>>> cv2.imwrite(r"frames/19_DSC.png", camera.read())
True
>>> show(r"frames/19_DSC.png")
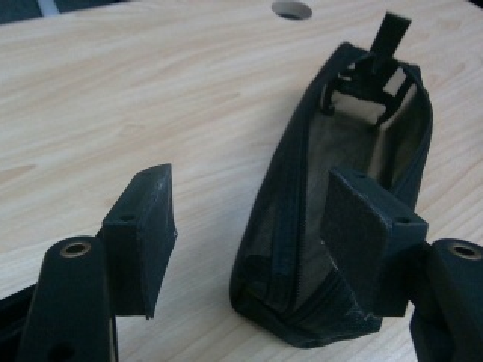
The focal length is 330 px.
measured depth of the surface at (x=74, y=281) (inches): 2.3
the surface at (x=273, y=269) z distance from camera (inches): 5.4
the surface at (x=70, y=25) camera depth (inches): 12.8
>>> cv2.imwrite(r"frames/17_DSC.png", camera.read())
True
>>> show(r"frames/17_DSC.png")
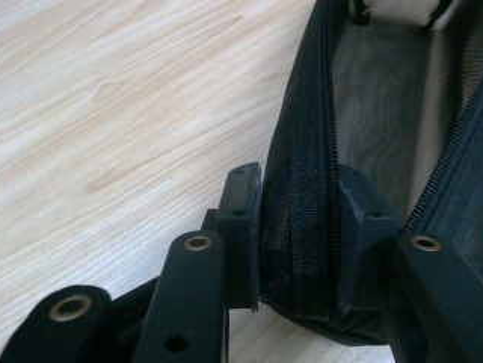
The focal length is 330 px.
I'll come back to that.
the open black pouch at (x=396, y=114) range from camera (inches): 6.9
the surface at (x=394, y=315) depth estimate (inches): 2.7
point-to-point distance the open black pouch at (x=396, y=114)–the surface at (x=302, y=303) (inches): 5.2
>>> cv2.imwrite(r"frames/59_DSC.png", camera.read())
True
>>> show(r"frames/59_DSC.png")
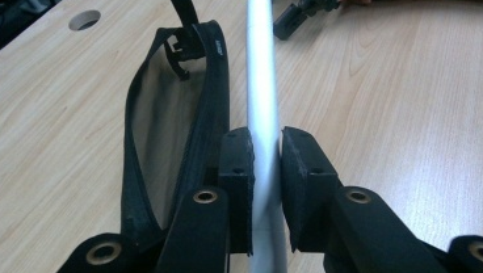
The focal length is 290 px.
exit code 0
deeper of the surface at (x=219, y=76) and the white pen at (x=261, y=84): surface at (x=219, y=76)
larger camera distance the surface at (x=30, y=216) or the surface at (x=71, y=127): surface at (x=71, y=127)
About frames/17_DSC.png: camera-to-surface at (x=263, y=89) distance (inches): 7.7
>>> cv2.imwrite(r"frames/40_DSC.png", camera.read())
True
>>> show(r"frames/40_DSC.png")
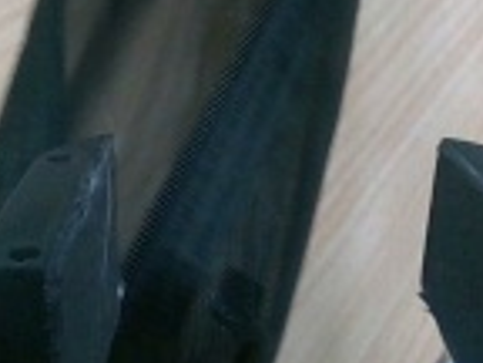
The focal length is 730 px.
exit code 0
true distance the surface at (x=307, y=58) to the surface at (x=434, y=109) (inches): 3.9
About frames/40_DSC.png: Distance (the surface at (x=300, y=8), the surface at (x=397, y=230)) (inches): 3.2
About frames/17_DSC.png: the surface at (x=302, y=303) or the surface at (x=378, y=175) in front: surface at (x=302, y=303)
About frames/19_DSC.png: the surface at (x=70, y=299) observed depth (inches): 2.2
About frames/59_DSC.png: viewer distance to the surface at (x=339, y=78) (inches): 11.6
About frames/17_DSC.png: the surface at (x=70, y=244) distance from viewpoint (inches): 6.4
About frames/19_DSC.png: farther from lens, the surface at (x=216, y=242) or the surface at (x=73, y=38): surface at (x=73, y=38)
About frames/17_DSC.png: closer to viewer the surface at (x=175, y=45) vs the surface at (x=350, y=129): surface at (x=350, y=129)
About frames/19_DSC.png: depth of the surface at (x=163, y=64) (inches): 12.0
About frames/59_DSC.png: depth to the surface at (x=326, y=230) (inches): 3.1
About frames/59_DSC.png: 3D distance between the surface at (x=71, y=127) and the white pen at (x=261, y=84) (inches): 10.5
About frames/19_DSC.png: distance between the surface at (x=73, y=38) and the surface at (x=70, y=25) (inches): 1.0
